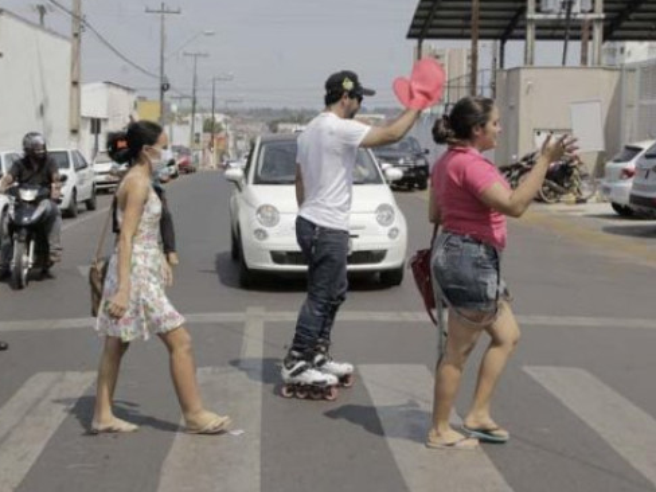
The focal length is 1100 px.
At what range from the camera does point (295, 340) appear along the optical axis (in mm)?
6682

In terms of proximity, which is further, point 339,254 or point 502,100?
point 502,100

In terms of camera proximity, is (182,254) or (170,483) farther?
(182,254)

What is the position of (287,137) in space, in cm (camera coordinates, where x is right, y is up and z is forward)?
(-47, 124, 1261)

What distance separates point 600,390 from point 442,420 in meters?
1.78

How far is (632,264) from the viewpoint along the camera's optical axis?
47.5ft

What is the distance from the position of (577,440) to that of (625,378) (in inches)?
66.1

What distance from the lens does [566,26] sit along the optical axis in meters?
43.5

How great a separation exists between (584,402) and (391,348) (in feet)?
6.41

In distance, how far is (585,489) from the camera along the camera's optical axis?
501cm

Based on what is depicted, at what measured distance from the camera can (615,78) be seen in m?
35.7

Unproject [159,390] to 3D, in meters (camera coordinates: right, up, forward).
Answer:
(-1.06, -0.91, 6.88)

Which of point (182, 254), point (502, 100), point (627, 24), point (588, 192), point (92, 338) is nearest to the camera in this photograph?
point (92, 338)

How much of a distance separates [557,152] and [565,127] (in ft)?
103

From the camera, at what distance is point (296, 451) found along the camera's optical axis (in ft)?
18.2

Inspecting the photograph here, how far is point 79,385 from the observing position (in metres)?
7.02

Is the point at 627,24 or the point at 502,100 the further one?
the point at 627,24

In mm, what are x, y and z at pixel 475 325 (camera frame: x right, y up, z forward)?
(719, -391, 5401)

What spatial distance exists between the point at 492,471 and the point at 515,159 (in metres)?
29.2

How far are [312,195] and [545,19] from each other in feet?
118

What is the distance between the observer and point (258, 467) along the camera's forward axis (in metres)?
5.28

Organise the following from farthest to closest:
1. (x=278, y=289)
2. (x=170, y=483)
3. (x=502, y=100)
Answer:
(x=502, y=100), (x=278, y=289), (x=170, y=483)

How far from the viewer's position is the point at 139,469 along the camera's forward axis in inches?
206
